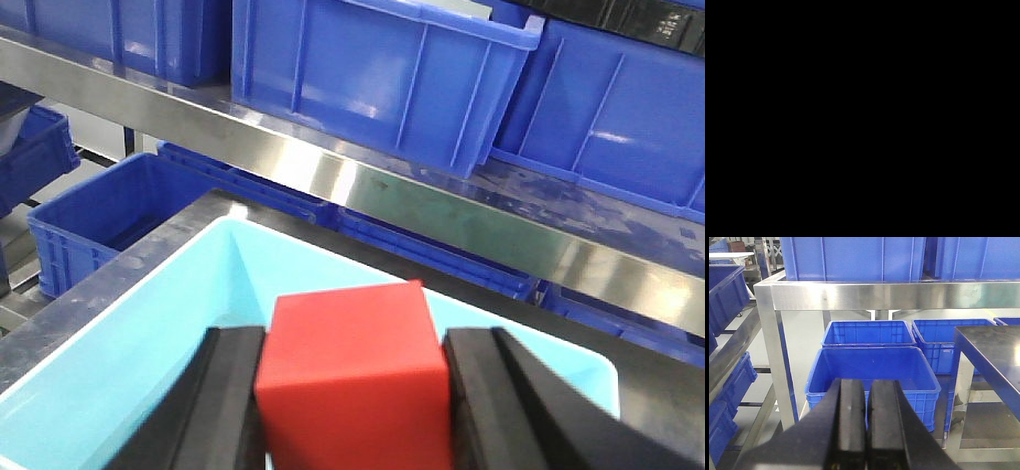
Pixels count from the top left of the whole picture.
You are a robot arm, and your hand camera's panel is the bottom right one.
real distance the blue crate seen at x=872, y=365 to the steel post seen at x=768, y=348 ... 21.5 inches
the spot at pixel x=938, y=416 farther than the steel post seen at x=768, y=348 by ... 12.5 inches
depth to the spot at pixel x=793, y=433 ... 2.9 inches
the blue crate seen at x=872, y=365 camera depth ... 42.0 inches
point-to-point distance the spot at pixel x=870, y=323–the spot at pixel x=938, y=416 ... 25.0 inches
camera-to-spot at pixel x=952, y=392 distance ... 26.5 inches
